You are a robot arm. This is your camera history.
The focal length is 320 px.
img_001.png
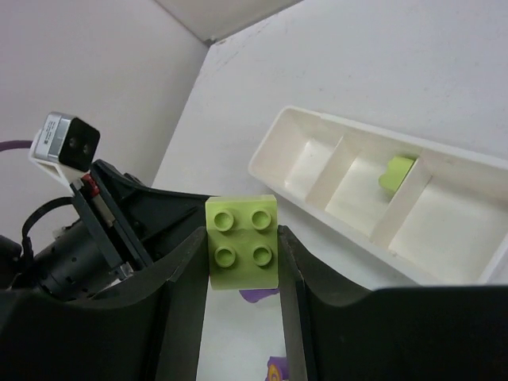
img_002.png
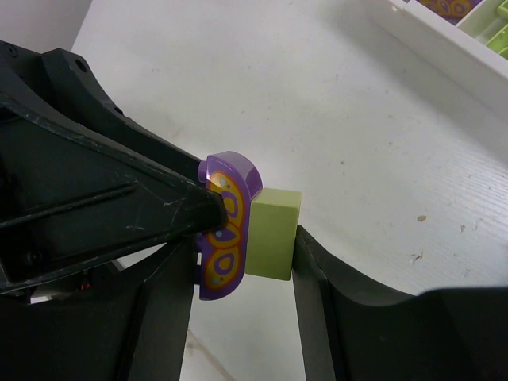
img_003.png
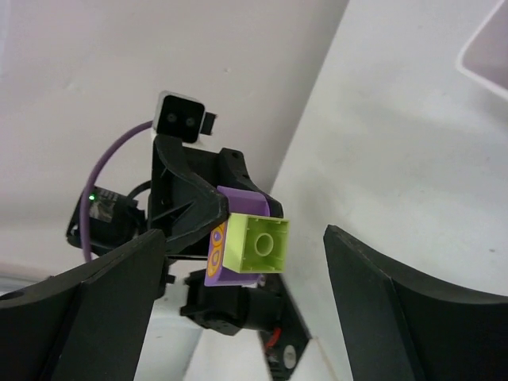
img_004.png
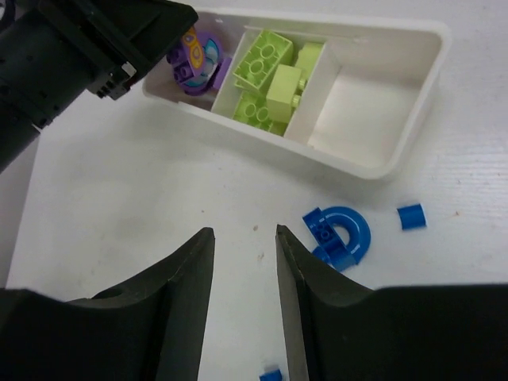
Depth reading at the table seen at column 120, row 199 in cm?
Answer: ~42.1cm.
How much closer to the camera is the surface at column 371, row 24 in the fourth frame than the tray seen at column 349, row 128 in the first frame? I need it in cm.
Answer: 10.8cm.
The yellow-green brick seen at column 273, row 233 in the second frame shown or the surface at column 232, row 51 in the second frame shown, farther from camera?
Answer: The surface at column 232, row 51 in the second frame shown.
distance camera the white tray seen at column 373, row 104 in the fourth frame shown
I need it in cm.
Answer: ~24.8cm.
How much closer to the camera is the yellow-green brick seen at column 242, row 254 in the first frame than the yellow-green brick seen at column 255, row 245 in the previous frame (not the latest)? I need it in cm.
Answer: 3.0cm.
